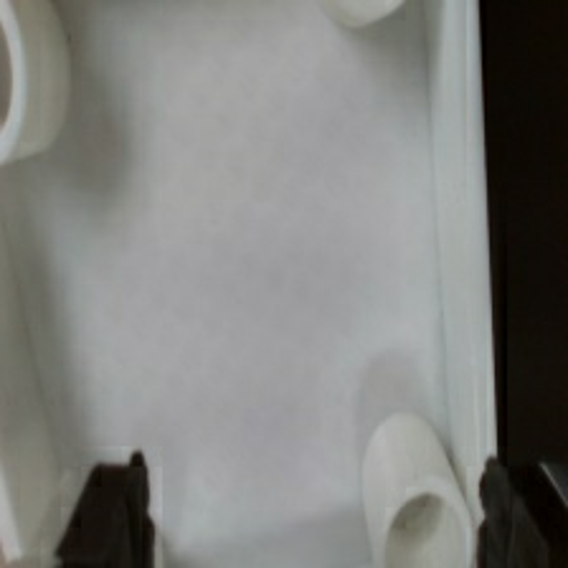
[request] In this picture, how far from the camera is the point at column 313, row 183?
[A] 0.22 m
[B] 0.09 m
[C] 0.14 m
[D] 0.06 m
[reply] C
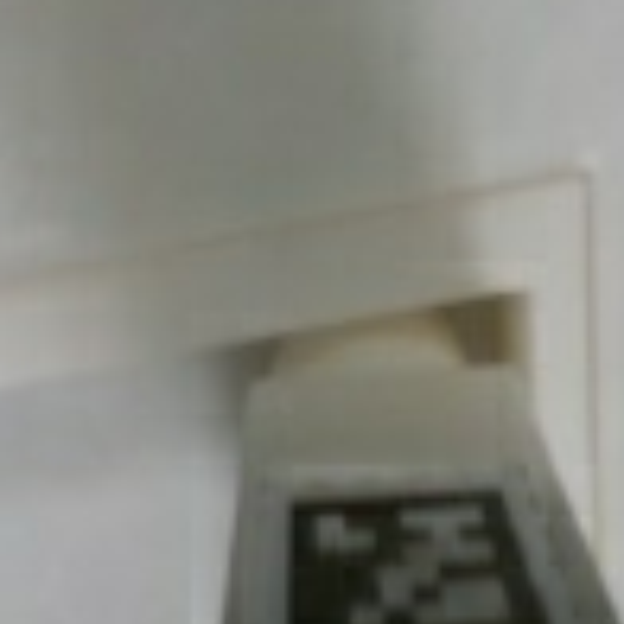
[request] In this picture, how far from the camera is the point at column 232, row 73?
[A] 0.11 m
[B] 0.17 m
[reply] A
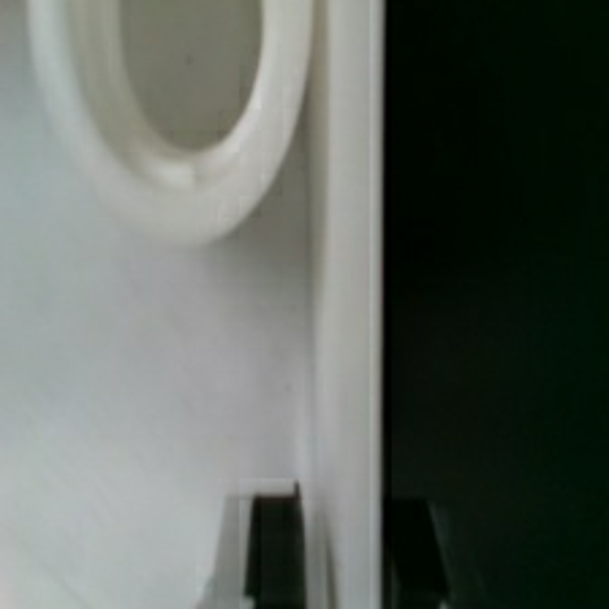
[request] In this picture, how far from the camera is the point at column 216, row 528?
[A] 0.08 m
[B] 0.34 m
[C] 0.17 m
[reply] A
